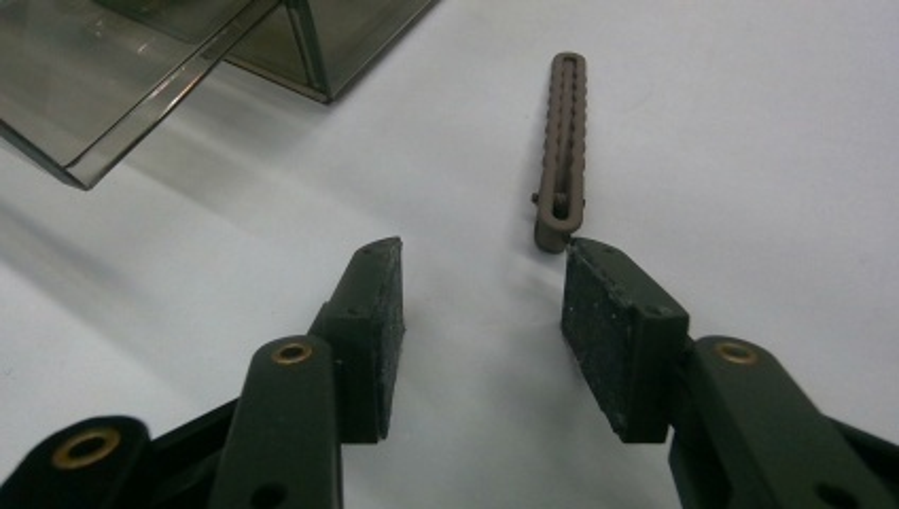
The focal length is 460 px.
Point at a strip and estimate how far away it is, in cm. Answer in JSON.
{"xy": [562, 149], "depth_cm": 12.5}
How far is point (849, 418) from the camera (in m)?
0.10
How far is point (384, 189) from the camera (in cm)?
12.8
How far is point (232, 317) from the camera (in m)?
0.11
